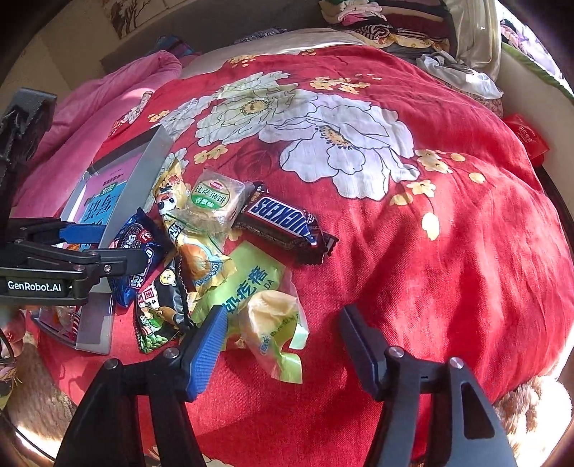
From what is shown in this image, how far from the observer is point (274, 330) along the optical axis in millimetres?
97

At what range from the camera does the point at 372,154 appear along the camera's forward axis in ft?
0.529

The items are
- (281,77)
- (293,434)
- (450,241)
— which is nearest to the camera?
(293,434)

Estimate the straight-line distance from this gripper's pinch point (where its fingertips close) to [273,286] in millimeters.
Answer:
18

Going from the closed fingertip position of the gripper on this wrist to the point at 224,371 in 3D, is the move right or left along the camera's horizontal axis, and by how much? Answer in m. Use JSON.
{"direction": "left", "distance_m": 0.037}

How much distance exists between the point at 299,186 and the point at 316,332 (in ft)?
0.339

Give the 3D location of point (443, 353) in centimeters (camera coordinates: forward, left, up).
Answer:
(9.1, -9.0, -5.8)

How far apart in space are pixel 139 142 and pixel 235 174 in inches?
9.29

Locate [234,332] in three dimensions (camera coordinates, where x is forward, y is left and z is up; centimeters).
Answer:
(12.1, 2.9, -4.7)

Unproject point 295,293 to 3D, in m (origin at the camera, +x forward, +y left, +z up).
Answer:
(0.127, -0.006, -0.024)

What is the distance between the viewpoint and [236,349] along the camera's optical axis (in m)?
0.119

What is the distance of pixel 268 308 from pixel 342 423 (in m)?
0.073

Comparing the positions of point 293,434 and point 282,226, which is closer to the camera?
point 293,434

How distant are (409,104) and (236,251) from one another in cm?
23.5

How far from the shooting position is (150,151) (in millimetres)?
223

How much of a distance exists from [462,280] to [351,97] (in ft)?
0.717

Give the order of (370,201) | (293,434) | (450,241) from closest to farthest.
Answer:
(293,434), (450,241), (370,201)

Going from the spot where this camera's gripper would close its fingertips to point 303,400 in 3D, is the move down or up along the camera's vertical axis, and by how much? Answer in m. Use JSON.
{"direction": "down", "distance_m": 0.040}

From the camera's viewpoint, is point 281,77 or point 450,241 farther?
point 281,77

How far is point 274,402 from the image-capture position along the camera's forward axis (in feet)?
0.320

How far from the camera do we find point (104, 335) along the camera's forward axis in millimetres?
140

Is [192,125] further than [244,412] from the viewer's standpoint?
Yes

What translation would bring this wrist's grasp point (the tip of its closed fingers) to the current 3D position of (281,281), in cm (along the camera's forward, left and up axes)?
(0.6, 0.3, 1.8)

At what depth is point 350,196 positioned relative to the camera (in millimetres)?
149

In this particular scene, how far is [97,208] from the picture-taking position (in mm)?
242

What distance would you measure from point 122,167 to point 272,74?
318mm

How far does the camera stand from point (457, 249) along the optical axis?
0.107m
